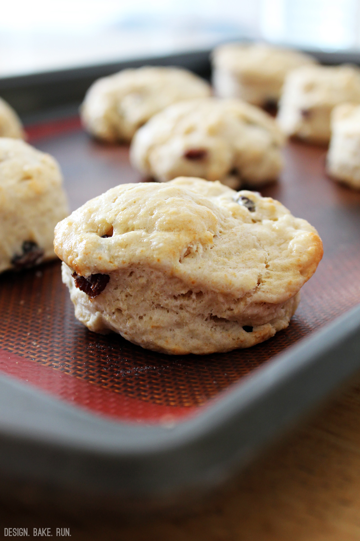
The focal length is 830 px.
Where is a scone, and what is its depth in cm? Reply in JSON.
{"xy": [186, 264], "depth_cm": 21.5}
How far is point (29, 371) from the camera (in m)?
0.223
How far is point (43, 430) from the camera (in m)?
0.158
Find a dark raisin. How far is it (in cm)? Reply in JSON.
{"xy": [91, 283], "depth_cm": 21.9}
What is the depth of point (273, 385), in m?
0.164
